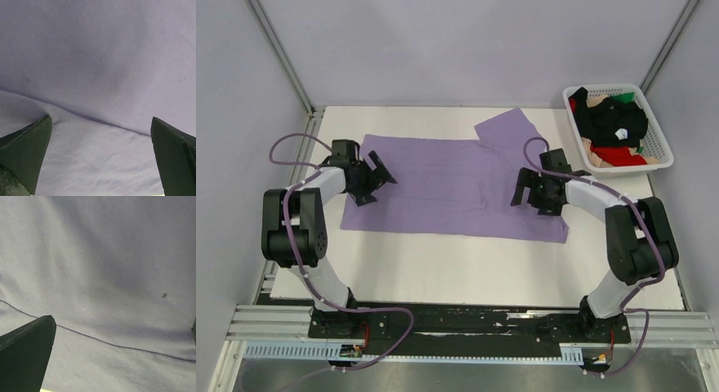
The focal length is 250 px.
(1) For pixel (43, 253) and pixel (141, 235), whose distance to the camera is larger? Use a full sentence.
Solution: From the camera's viewpoint, the farther of pixel (43, 253) and pixel (141, 235) is pixel (43, 253).
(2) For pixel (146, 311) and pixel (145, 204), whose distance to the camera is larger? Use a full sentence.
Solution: From the camera's viewpoint, the farther of pixel (146, 311) and pixel (145, 204) is pixel (146, 311).
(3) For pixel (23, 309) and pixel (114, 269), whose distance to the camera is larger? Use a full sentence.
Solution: From the camera's viewpoint, the farther of pixel (23, 309) and pixel (114, 269) is pixel (23, 309).
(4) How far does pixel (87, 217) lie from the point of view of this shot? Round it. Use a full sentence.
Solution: Measured from the camera, pixel (87, 217) is 6 in away.
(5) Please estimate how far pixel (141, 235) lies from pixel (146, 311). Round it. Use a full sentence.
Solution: The direct distance between pixel (141, 235) and pixel (146, 311) works out to 2 in.
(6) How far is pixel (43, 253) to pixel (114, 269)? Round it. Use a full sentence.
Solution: The direct distance between pixel (43, 253) and pixel (114, 269) works out to 2 in.
